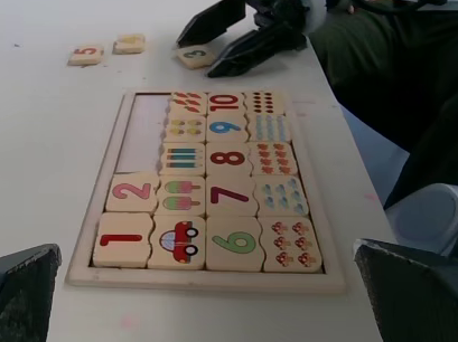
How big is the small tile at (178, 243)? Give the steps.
Actual size ≈ 2.8 cm
Edge pixels: (150, 243), (205, 243)
Size in the image = 205 - 150 = 55 px
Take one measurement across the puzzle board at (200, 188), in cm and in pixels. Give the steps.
Actual size ≈ 13.0 cm
Edge pixels: (95, 185), (318, 193)
Size in the image = sqrt((318 - 95)^2 + (193 - 185)^2) = 223 px
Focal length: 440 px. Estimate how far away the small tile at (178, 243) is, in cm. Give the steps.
Depth = focal length * actual size / size in the image = 440 * 2.8 / 55 = 22.4 cm
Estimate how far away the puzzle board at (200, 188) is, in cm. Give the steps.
Depth = focal length * actual size / size in the image = 440 * 13.0 / 223 = 25.7 cm
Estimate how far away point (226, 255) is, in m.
0.216
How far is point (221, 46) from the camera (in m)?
0.419
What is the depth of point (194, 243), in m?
0.223
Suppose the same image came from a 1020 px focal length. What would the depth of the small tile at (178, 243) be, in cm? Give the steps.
Depth = focal length * actual size / size in the image = 1020 * 2.8 / 55 = 51.9 cm
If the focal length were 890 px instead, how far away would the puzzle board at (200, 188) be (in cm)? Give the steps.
Depth = focal length * actual size / size in the image = 890 * 13.0 / 223 = 51.9 cm
